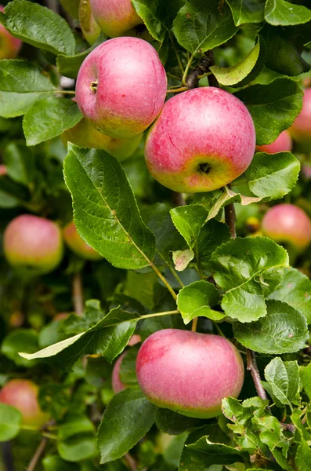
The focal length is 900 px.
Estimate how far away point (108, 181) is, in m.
0.595
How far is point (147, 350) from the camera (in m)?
0.579
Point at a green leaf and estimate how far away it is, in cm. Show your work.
Position in the image: (106, 209)
Edge pixels: (70, 144), (138, 267)
Span in the image = √((138 − 70)² + (267 − 144)²) = 141 px
True span ≈ 9.3 cm
Distance = focal length × true span ÷ span in the image = 900 × 9.3 ÷ 141 = 59.4 cm
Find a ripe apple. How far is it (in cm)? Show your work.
Position in the image: (200, 140)
Edge pixels: (153, 175), (246, 107)
Span in the image = √((246 − 153)² + (175 − 107)²) = 115 px
True span ≈ 7.3 cm
Distance = focal length × true span ÷ span in the image = 900 × 7.3 ÷ 115 = 57.1 cm
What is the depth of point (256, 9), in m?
0.570
